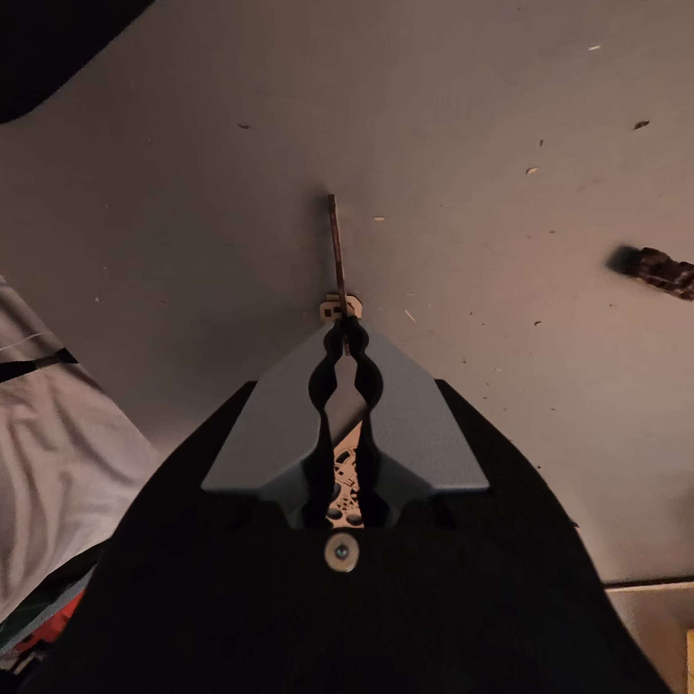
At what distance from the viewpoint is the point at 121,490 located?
0.958 ft

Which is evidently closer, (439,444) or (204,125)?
(439,444)

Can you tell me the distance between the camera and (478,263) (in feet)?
0.461

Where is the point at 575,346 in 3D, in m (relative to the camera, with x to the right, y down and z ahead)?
(0.118, 0.000, 0.151)

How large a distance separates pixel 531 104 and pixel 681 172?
6.6 cm

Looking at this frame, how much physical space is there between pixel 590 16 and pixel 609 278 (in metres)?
0.097

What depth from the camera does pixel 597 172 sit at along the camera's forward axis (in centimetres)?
12.0

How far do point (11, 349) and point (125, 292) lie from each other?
152 millimetres

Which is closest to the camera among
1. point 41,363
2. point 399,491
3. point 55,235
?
point 399,491

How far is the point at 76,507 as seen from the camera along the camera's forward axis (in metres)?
0.265

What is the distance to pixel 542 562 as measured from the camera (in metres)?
0.052

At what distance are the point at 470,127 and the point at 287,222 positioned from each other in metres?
0.087

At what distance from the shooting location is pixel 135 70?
0.407 ft

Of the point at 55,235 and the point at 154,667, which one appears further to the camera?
the point at 55,235

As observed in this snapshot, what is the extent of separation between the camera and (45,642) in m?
1.460

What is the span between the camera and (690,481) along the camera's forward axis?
177 millimetres

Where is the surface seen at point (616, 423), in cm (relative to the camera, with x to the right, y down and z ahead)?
(15.3, 4.3, 16.7)

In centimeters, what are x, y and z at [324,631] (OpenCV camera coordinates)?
(-0.3, 4.0, 4.2)

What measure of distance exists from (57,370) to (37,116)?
0.192m

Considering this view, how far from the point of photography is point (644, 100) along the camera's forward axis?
4.31 inches

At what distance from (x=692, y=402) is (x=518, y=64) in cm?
18.6

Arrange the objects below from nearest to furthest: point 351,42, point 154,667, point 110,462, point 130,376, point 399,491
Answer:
1. point 154,667
2. point 399,491
3. point 351,42
4. point 130,376
5. point 110,462

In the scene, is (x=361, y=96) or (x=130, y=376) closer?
(x=361, y=96)
